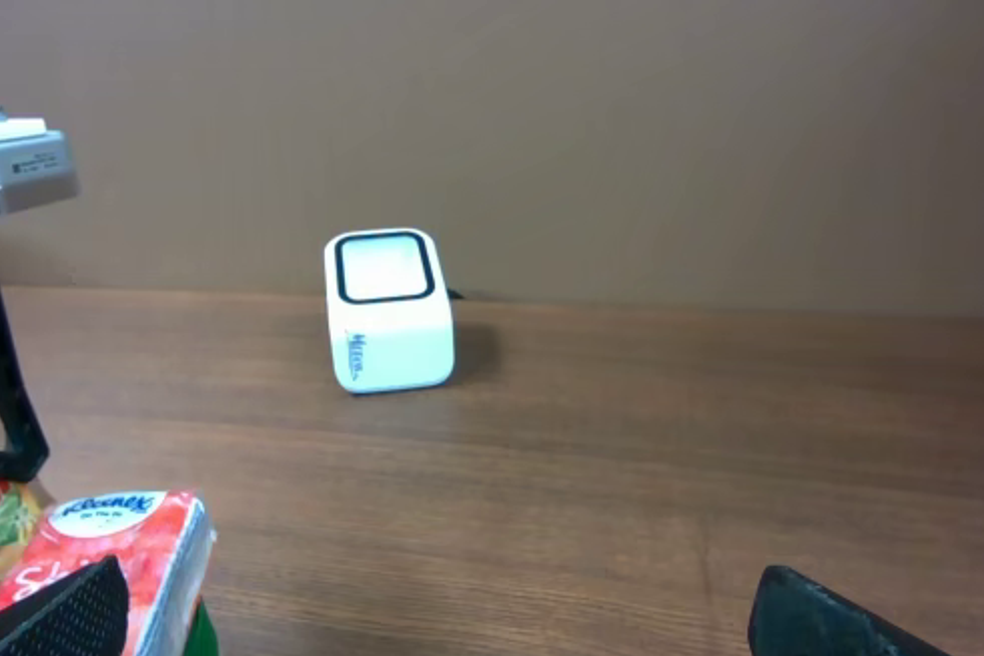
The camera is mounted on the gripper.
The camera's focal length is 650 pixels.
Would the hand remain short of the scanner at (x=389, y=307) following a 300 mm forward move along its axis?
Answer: yes
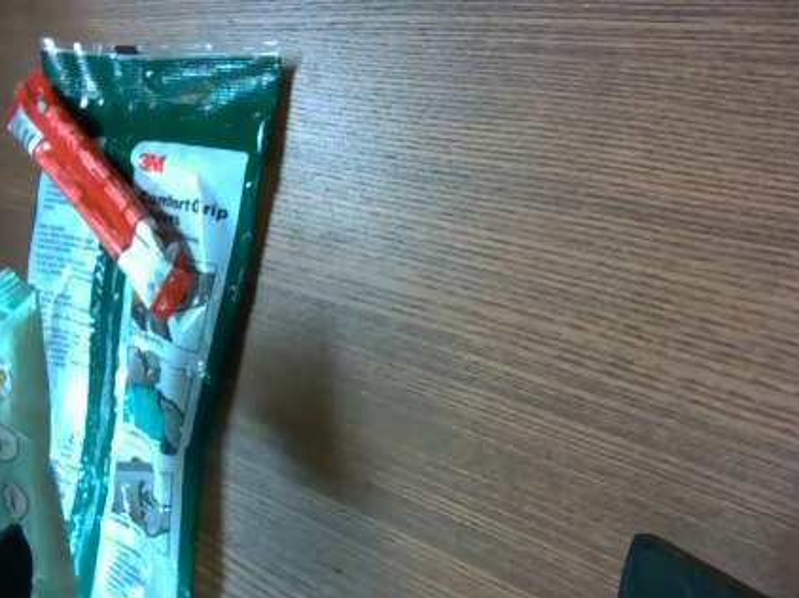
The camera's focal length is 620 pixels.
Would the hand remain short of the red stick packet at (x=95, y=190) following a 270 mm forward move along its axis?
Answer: no
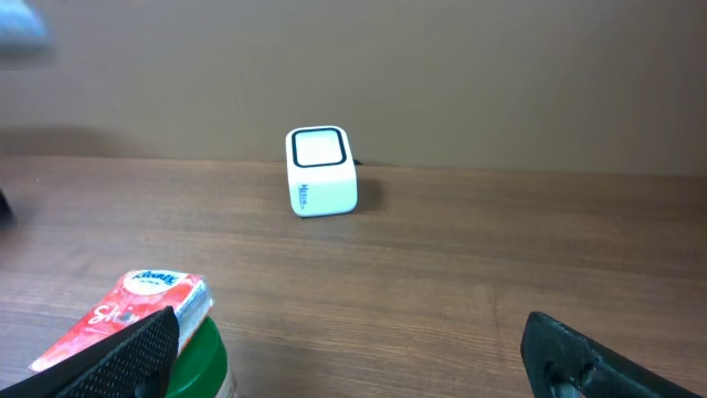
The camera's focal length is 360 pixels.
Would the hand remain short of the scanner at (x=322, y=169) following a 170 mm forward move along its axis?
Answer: yes
